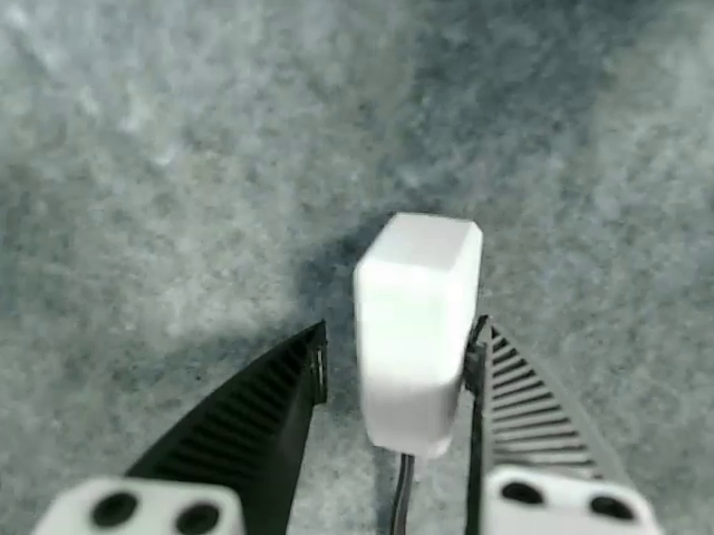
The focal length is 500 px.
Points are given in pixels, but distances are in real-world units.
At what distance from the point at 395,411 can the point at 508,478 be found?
0.04 meters

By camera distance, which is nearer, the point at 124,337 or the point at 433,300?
the point at 433,300

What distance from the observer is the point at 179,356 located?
13.7 centimetres

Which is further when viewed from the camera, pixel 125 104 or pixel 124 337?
pixel 124 337

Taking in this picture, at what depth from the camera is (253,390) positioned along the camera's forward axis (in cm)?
10.3

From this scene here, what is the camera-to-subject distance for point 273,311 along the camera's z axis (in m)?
0.13

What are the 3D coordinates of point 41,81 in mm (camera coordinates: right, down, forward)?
(-69, -41, 110)

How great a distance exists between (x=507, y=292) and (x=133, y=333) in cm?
9.8

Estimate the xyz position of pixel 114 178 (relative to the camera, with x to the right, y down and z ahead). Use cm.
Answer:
(-5.6, -2.1, 11.7)

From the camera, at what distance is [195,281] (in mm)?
127

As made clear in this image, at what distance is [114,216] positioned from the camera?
121mm

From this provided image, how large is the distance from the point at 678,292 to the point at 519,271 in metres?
0.04

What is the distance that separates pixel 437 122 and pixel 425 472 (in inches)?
4.01

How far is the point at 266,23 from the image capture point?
0.10 m

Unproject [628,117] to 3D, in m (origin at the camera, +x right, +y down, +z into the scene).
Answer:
(0.058, -0.032, 0.108)

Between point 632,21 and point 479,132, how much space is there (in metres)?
0.04

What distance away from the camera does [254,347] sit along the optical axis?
135mm

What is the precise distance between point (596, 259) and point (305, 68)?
81 millimetres

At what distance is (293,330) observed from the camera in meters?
0.13

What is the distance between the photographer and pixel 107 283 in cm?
12.9
